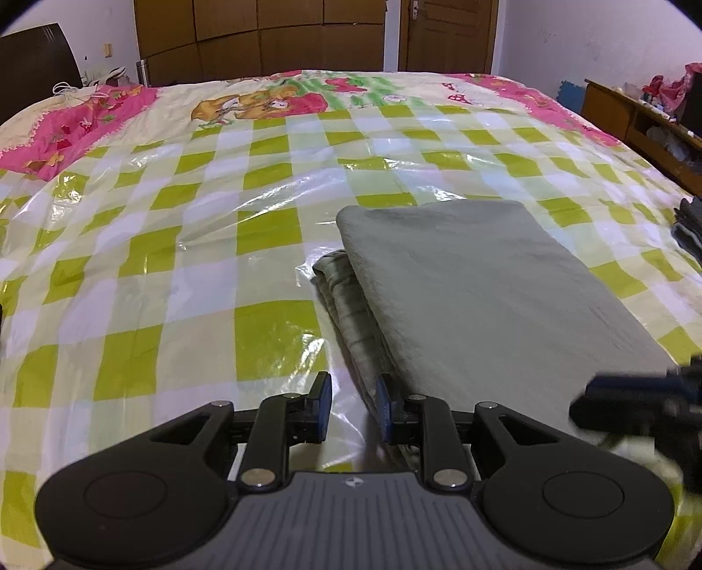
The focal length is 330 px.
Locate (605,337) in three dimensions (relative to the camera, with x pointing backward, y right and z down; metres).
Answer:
(-0.176, 0.172, 0.023)

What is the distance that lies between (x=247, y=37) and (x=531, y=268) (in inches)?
92.99

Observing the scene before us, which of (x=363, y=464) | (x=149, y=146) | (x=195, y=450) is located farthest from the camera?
(x=149, y=146)

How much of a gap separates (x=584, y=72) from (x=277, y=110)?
7.741 ft

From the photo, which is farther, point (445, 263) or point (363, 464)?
point (445, 263)

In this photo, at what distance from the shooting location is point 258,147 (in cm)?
42.1

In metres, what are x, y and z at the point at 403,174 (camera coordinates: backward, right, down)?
(-0.348, 0.056, -0.146)

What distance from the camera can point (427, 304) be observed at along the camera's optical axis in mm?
182

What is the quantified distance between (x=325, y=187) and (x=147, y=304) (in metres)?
0.206

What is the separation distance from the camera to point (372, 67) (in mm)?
1918

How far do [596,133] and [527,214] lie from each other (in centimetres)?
83.6

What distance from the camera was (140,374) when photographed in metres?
0.183

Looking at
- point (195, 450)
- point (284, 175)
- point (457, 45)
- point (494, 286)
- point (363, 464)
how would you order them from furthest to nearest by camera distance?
point (457, 45)
point (284, 175)
point (494, 286)
point (363, 464)
point (195, 450)

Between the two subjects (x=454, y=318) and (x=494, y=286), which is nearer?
(x=454, y=318)

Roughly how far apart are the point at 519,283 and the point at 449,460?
0.179 m

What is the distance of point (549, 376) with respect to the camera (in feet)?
0.522

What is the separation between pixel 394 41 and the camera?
6.986 ft

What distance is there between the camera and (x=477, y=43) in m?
2.182

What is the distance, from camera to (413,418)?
0.098m

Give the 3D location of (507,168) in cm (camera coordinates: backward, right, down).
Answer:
(-39.1, 21.3, -18.7)

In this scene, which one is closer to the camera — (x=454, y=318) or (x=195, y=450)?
(x=195, y=450)

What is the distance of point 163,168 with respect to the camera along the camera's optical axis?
0.397 metres

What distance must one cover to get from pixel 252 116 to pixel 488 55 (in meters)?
3.035
